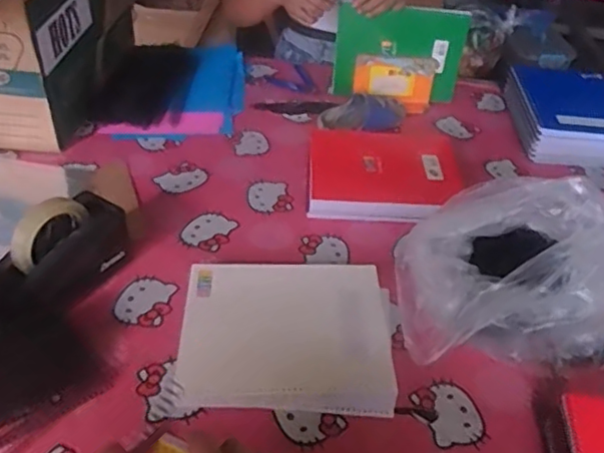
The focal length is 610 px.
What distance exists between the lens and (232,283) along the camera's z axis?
0.840 meters

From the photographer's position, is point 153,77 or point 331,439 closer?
point 331,439

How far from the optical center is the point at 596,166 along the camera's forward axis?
1133 mm

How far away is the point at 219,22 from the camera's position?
262.0 centimetres

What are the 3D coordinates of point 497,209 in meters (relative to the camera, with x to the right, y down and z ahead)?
(0.265, -0.023, 0.817)

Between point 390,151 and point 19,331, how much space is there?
2.131ft

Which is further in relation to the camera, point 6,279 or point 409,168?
point 409,168

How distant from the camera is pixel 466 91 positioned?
4.481ft

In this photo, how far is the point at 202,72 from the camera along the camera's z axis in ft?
4.387

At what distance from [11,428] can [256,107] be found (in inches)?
29.83

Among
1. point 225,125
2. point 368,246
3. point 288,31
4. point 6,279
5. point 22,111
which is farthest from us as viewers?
point 288,31

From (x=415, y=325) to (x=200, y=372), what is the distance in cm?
26.4

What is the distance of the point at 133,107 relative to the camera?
1196 mm

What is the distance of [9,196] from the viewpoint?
1.062 metres

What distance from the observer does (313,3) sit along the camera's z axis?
114.5 cm

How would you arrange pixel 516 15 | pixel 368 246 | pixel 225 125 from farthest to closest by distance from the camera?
1. pixel 516 15
2. pixel 225 125
3. pixel 368 246

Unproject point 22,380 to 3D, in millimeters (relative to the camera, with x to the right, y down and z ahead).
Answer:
(-317, 173, 738)

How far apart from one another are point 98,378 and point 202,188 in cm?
38.6

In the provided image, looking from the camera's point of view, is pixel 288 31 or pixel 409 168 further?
pixel 288 31

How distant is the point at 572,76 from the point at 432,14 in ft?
1.152

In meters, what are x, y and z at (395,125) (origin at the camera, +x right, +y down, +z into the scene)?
(0.187, -0.202, 1.206)

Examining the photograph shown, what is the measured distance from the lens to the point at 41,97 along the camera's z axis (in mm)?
1022

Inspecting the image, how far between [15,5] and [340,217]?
58.2cm
